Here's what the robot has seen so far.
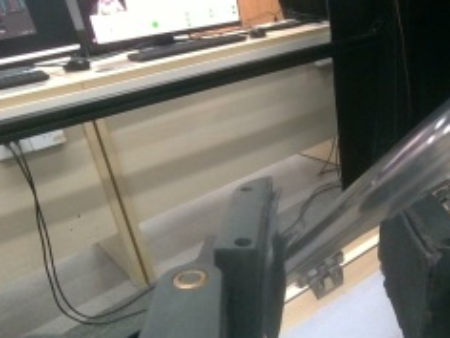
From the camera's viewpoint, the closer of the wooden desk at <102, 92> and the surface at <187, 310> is the surface at <187, 310>.
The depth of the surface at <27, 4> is 1.44m.
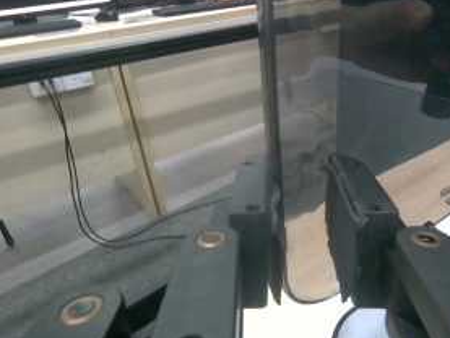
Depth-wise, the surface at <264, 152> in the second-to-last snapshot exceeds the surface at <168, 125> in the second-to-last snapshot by 0.23m.
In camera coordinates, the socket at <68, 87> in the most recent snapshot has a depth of 1.11m.
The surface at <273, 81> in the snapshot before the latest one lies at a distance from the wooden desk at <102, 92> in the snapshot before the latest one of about 0.77m.
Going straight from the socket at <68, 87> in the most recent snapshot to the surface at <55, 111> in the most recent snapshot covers 0.09m.
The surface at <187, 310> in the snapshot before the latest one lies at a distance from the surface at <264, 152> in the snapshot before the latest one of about 1.61m.
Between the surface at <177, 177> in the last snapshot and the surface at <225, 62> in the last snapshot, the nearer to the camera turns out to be the surface at <225, 62> in the last snapshot.
